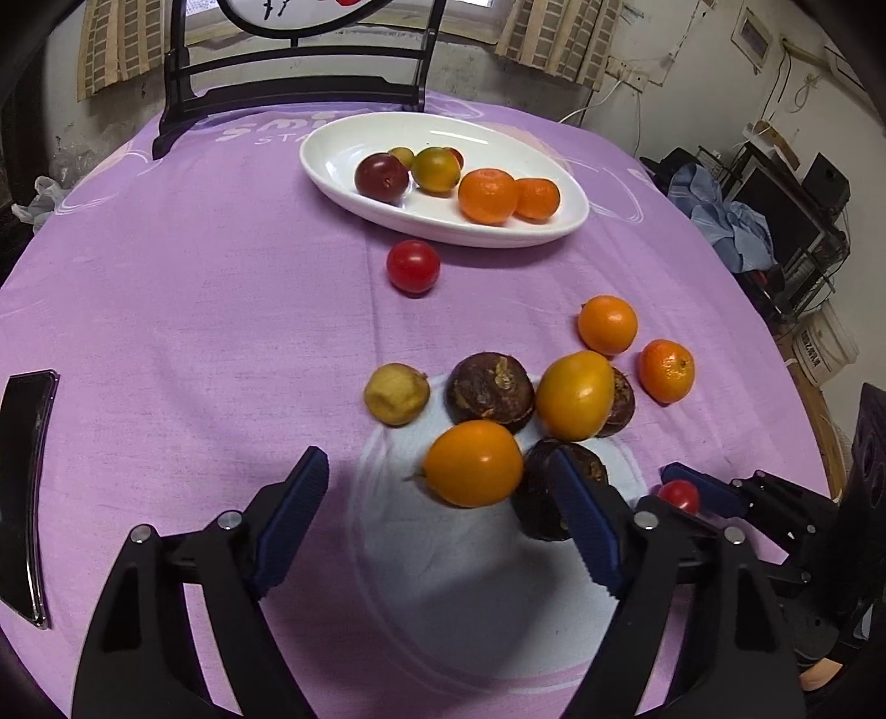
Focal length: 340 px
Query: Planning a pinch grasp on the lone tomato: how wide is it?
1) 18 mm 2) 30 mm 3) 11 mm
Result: 2
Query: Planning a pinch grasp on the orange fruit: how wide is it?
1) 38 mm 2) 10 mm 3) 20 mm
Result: 1
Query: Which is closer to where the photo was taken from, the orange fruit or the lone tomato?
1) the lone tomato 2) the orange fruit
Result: 2
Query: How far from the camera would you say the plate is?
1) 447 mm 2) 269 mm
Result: 2
